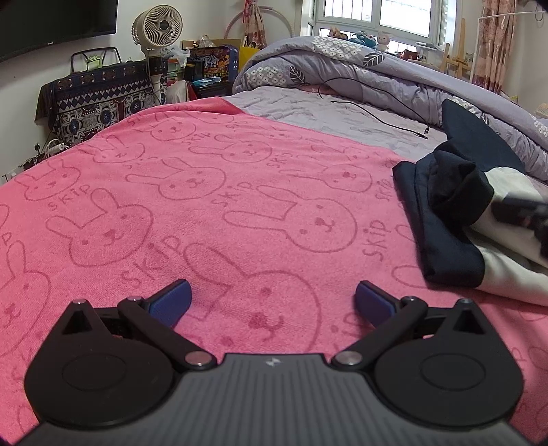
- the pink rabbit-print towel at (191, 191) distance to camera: 226mm
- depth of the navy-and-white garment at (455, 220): 172mm
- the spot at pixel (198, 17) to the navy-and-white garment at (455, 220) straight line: 2437mm
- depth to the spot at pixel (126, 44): 1120mm
